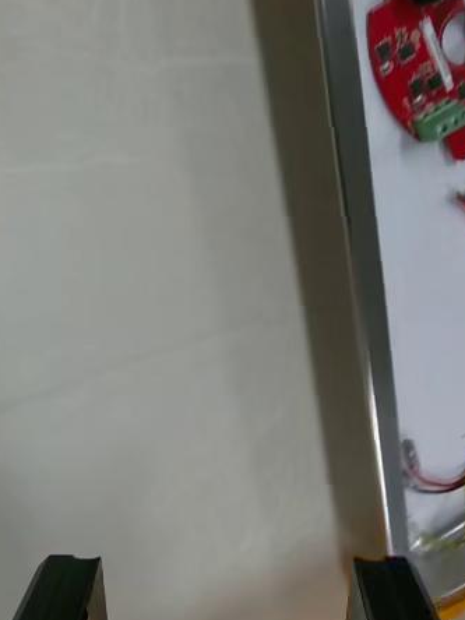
Question: Order point <312, 409> and point <171, 245> by distance to the camera: which is closest?
Answer: point <171, 245>

Question: camera to point <229, 461> distance pls
In cm, please. Round it. Just the number.
Answer: 23

Question: Give the depth of point <226, 380> relative to the camera. In cm, please. Round it. Just the number.
Answer: 22

Question: Camera distance of point <264, 421> in cm? Round it. Just the number.
Answer: 23

